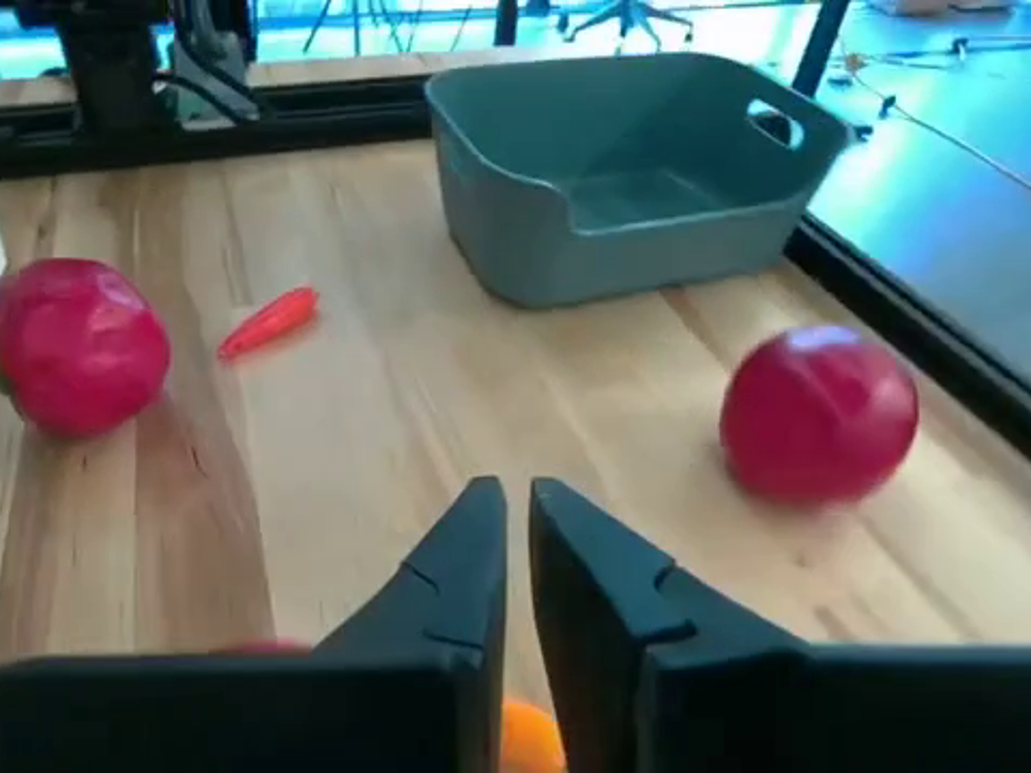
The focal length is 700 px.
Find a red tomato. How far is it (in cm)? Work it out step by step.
Pixel: (819, 411)
Edge pixels: (819, 327), (819, 505)
Size in pixels = 505 - 327 = 178 px
Physical size: about 6.7 cm
Distance from the camera = focal length * physical size / size in pixels = 700 * 6.7 / 178 = 26.3 cm
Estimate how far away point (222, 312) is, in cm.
34.9
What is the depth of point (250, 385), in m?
0.311
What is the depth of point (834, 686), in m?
0.035
